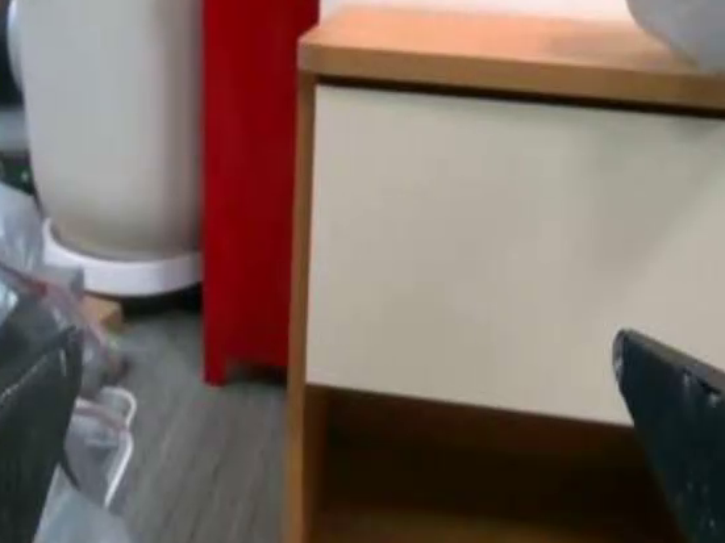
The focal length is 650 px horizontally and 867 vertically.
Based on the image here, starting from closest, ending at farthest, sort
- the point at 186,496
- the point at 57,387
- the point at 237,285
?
the point at 57,387, the point at 186,496, the point at 237,285

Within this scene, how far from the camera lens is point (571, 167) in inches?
14.96

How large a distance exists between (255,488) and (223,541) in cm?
8.5

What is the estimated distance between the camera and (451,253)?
1.299 feet

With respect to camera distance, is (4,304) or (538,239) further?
(4,304)

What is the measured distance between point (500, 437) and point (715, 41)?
497 millimetres

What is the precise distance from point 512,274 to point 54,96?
83.3 cm

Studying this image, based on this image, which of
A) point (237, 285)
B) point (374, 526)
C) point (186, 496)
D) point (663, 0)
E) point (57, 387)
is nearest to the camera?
point (57, 387)

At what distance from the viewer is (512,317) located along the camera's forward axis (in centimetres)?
40.5

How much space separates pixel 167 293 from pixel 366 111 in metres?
0.839

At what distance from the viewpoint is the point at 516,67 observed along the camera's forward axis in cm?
36.7

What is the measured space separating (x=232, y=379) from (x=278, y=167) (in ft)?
0.861

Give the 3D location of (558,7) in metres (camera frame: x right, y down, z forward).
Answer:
(0.193, -0.198, 0.687)

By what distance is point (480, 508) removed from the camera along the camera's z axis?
697mm

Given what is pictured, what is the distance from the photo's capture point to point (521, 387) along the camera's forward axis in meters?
0.417

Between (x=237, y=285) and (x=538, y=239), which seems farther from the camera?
(x=237, y=285)

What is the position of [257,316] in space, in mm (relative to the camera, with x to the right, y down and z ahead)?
(-161, 51, 954)

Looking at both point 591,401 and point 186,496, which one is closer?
point 591,401

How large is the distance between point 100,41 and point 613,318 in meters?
0.808

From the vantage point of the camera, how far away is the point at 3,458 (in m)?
0.087

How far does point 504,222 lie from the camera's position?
15.34 inches

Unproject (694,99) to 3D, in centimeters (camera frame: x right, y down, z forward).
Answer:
(17.3, -6.7, 36.6)

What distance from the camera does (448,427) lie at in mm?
790
